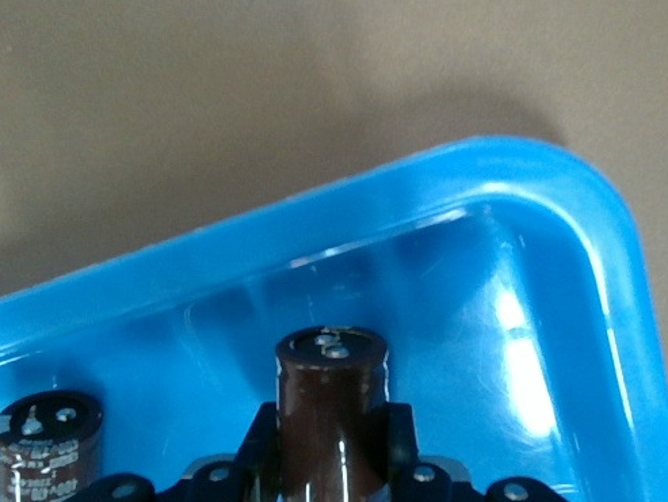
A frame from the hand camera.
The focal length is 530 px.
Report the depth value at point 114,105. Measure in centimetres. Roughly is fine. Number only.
15

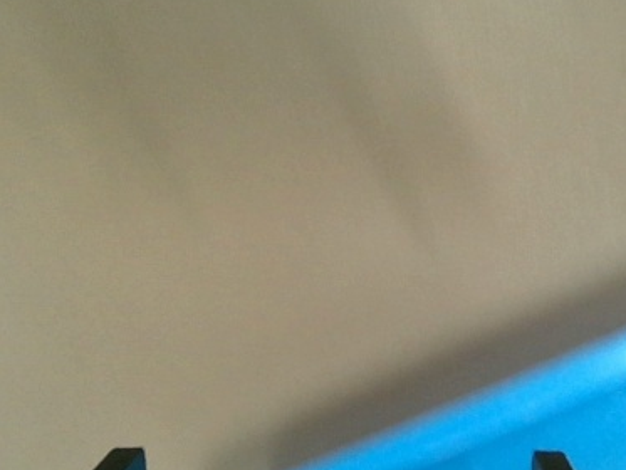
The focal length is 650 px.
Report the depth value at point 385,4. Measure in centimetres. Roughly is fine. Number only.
26

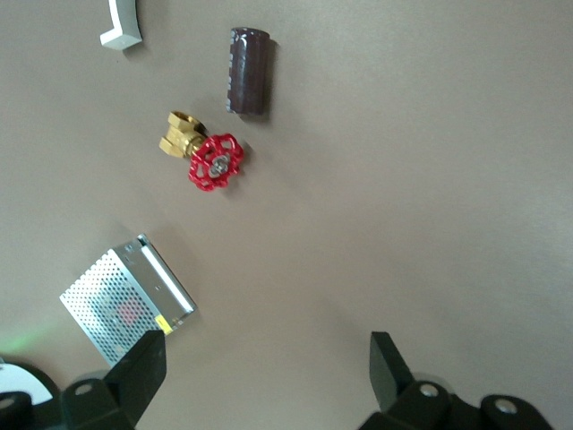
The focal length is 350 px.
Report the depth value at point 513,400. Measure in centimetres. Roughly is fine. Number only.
10

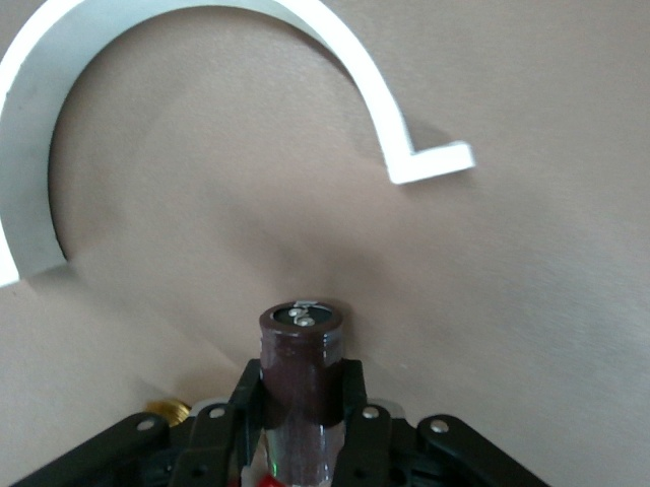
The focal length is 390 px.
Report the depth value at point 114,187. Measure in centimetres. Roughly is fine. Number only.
17

